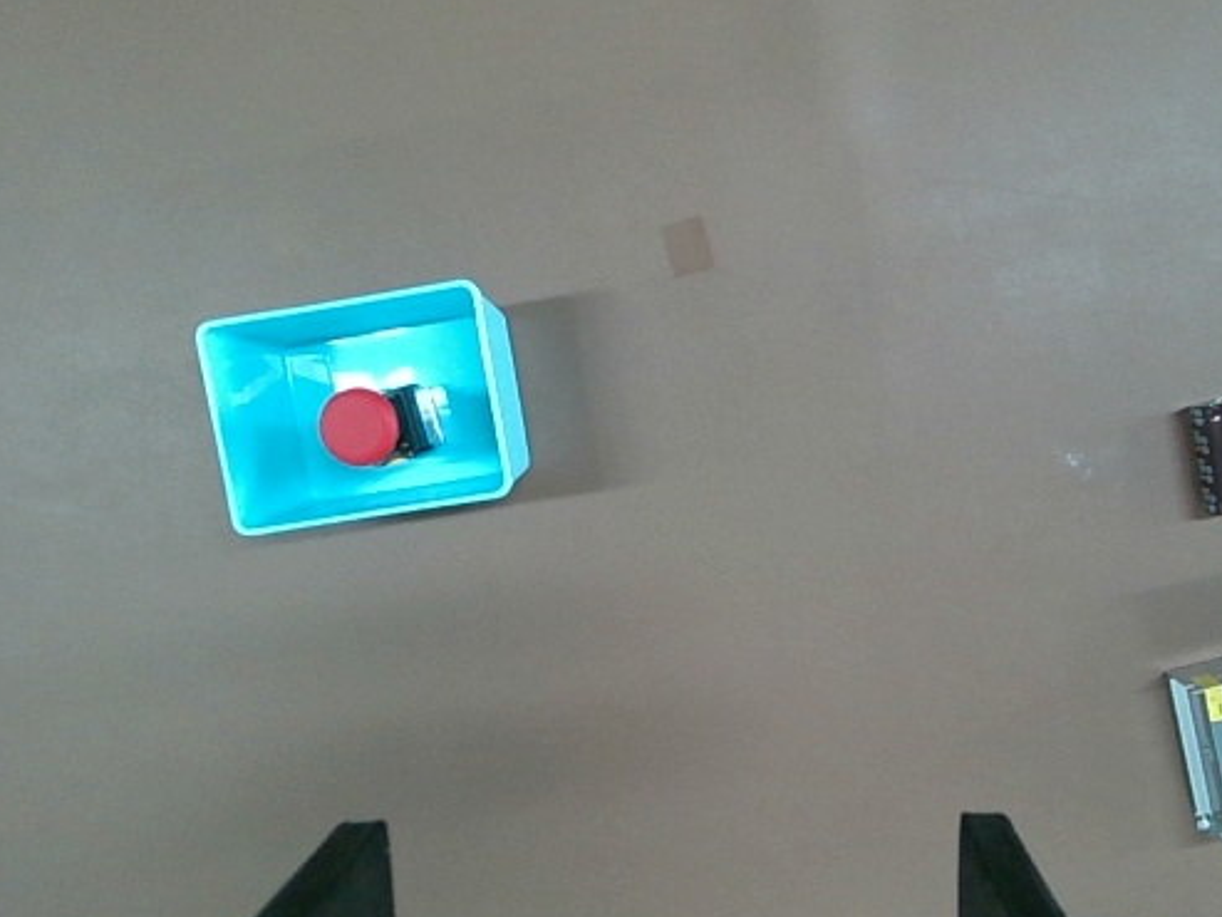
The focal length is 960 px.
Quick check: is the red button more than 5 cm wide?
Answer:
No
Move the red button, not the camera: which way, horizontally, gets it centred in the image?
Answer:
Right
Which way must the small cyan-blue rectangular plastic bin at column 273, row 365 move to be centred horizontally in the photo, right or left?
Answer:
Right
